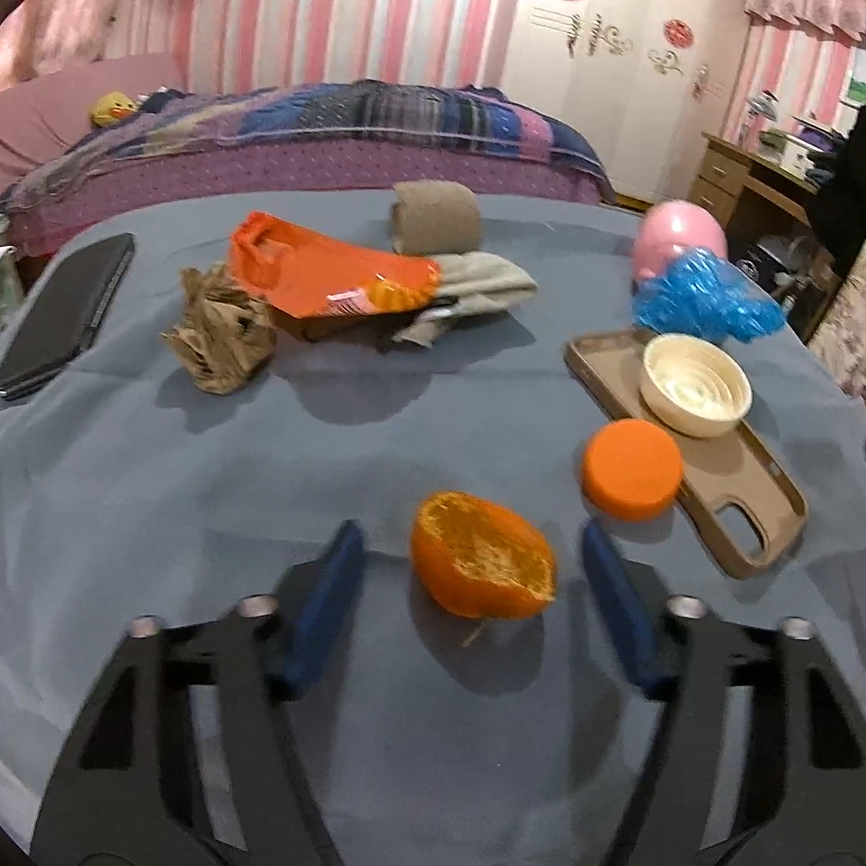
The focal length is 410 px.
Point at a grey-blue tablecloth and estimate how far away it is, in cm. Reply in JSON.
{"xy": [136, 505], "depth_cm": 11.3}
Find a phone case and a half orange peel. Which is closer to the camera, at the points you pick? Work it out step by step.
Phone case: at (724, 480), depth ≈ 16.5 cm
Half orange peel: at (481, 556), depth ≈ 10.4 cm
Compare the depths: 10.4 < 16.5
Closer to the camera: half orange peel
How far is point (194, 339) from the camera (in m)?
0.14
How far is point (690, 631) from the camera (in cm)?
6.4
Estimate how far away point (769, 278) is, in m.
1.48
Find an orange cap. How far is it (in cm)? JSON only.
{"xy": [630, 469], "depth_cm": 14.4}
